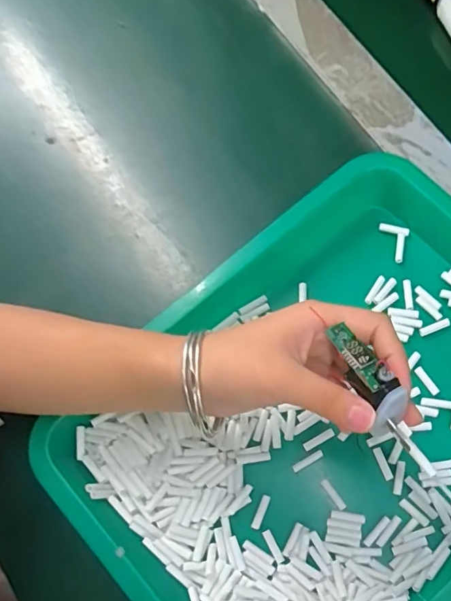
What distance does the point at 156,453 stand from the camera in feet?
1.036

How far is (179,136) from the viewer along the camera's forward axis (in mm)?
457

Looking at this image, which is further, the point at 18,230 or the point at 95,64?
the point at 95,64

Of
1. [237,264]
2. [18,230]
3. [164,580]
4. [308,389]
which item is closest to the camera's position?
[308,389]

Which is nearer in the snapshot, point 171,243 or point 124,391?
point 124,391

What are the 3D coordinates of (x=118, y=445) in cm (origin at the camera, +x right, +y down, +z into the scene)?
(-6.8, 10.1, 32.1)

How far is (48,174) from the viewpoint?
0.454 metres

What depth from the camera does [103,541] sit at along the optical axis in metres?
0.274

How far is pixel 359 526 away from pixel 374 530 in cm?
1.0

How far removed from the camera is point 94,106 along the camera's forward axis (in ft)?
1.599

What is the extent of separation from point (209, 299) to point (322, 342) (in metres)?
0.113

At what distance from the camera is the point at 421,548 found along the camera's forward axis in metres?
0.246

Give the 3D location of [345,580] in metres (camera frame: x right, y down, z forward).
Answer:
(0.071, 0.172, 0.247)

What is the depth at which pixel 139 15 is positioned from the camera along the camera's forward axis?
0.518 meters

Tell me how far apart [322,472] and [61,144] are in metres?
0.340

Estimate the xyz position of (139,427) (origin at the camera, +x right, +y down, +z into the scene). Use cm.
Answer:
(-5.5, 9.0, 32.5)

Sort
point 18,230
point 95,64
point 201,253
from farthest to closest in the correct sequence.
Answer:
1. point 95,64
2. point 18,230
3. point 201,253

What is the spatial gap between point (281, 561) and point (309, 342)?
0.468ft

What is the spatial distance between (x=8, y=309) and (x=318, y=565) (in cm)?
24.2

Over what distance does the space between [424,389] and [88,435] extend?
0.748 feet

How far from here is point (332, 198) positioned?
35.7cm

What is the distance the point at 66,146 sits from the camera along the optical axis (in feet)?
1.516

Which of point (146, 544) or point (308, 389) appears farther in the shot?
point (146, 544)
